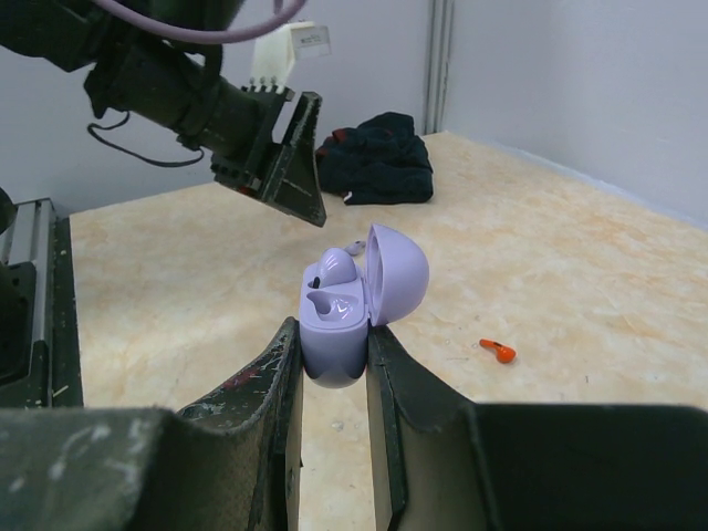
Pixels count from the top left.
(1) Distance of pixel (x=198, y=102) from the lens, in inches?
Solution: Roughly 12.6 in from the viewpoint.
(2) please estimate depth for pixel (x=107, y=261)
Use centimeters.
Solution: The camera is 51.5 cm from pixel (x=107, y=261).
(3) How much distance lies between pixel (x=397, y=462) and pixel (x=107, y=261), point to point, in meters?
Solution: approx 0.536 m
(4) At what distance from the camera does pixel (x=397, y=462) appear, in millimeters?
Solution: 74 mm.
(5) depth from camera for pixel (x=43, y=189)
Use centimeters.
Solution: About 65.5 cm.
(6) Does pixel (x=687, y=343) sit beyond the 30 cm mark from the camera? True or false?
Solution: True.
